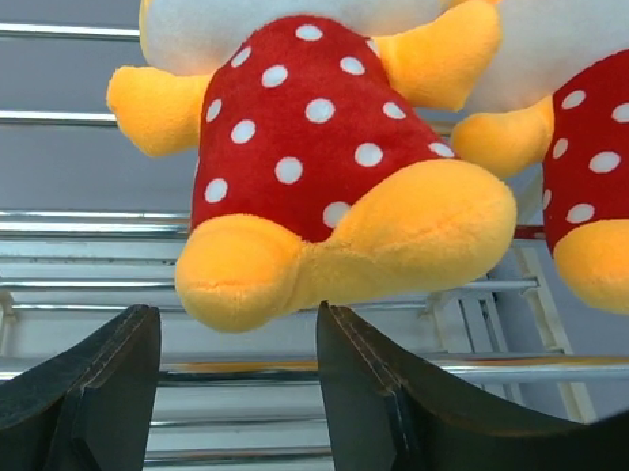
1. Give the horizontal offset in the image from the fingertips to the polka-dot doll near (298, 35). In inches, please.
Looks like 0.9 in to the right.
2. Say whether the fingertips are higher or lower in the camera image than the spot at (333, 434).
The fingertips are higher in the camera image.
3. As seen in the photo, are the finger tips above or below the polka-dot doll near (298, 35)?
The finger tips appear below the polka-dot doll near (298, 35) in the photo.
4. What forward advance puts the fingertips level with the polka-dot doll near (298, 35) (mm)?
77 mm ahead.
